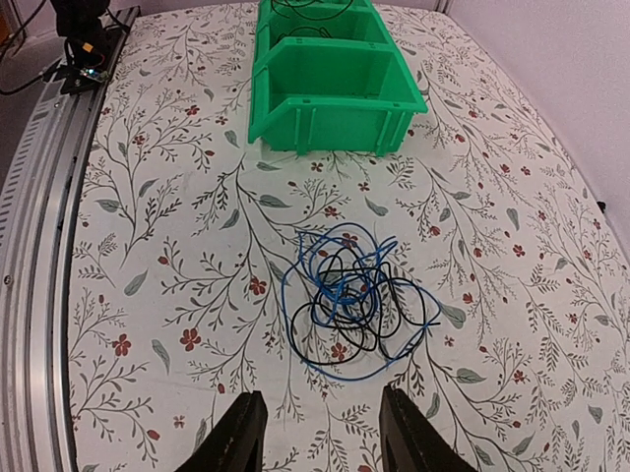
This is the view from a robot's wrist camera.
For reaching the metal rail @ (40,196), does the green three-compartment bin @ (336,88) go up or down in the picture?

down

In this photo, with respect to the metal rail @ (40,196), does the green three-compartment bin @ (336,88) appear left or right?

right

